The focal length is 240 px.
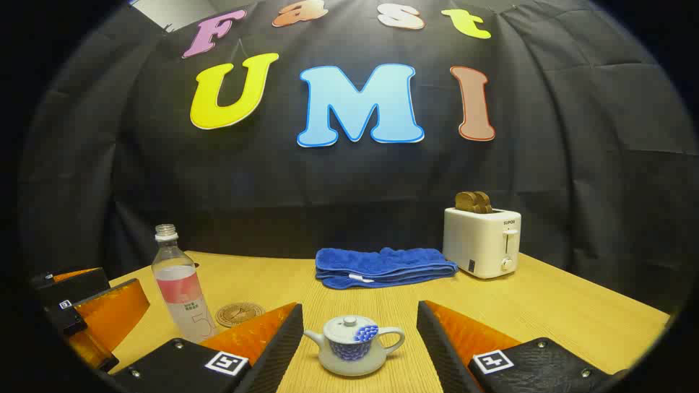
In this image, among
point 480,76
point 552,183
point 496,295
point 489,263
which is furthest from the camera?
point 480,76

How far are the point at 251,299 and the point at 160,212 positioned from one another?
623mm

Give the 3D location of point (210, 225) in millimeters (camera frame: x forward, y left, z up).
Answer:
(685, 476, -106)

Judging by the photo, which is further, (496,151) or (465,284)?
(496,151)

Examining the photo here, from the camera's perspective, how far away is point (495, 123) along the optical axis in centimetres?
67.3

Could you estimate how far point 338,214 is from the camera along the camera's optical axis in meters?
0.67

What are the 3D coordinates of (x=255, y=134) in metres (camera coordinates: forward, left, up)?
(0.662, 0.295, 0.224)

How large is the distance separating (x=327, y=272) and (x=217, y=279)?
0.29 m

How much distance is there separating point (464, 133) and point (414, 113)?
0.18 m

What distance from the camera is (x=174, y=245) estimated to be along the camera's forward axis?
0.22 m

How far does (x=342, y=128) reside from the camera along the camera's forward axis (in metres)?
0.66

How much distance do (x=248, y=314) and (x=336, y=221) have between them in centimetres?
40.4

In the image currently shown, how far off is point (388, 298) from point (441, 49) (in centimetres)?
95.3

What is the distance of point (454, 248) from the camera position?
0.56 meters

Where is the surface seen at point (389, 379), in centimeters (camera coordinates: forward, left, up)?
(17.8, -4.2, -23.0)

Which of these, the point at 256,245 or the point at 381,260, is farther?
the point at 256,245

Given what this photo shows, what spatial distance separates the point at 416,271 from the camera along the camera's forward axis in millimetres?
486

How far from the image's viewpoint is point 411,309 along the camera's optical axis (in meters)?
0.35

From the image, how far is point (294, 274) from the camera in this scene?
21.76 inches

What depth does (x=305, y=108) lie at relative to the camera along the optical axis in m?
0.66

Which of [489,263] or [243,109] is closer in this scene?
[489,263]

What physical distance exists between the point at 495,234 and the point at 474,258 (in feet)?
0.27

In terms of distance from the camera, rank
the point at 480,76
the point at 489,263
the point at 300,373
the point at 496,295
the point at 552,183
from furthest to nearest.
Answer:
the point at 480,76
the point at 552,183
the point at 489,263
the point at 496,295
the point at 300,373
